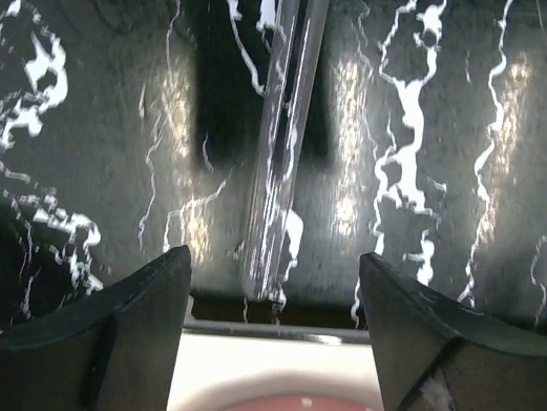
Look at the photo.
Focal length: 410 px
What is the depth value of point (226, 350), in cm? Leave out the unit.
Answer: 22.6
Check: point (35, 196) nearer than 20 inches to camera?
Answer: Yes
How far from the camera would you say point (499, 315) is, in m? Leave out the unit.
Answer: 0.228
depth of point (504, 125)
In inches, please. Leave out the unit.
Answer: 7.0
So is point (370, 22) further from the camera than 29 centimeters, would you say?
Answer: No
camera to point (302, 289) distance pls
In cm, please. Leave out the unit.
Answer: 21.6
